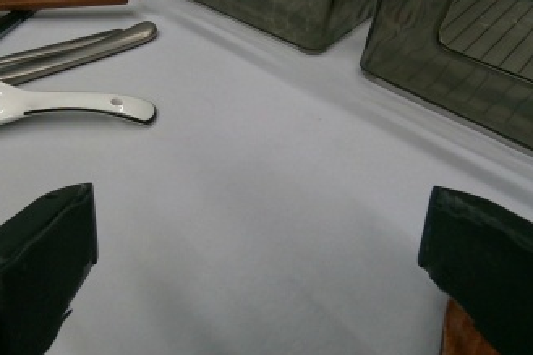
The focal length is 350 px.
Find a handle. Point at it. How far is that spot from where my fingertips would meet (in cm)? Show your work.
Where the fingertips would meet: at (249, 197), depth ≈ 11.2 cm
Handle: at (125, 107), depth ≈ 18.6 cm
Forward = object depth − fingertip depth = 18.6 − 11.2 = 7.4 cm
Right of the fingertips ≈ -5.9 cm
Down from the fingertips ≈ -4.2 cm
Total distance = √(forward² + right² + down²) = √(7.4² + (-5.9)² + (-4.2)²) = 10.4 cm
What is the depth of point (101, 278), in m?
0.14
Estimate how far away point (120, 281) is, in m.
0.14
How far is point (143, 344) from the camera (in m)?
0.12
